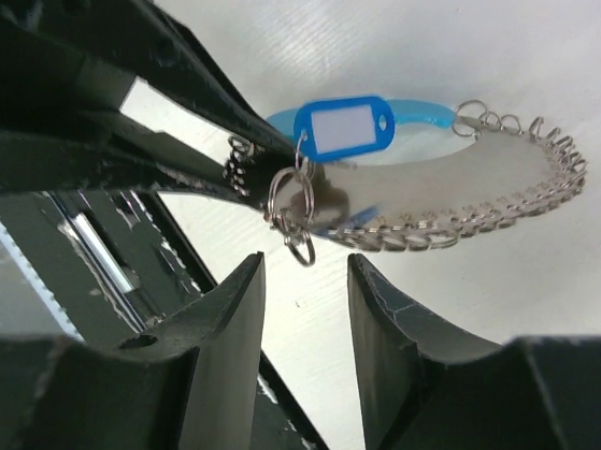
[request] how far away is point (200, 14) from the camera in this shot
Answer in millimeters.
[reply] Estimated at 271 millimeters.
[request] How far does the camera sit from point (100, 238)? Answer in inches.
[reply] Point (100, 238) sits about 12.7 inches away.
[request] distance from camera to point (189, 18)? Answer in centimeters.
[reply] It's about 27.3 centimeters away.
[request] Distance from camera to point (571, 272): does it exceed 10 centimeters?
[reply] Yes
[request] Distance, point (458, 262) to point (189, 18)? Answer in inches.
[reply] I get 9.4 inches.
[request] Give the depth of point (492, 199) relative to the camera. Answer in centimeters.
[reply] 16.4 centimeters or so.
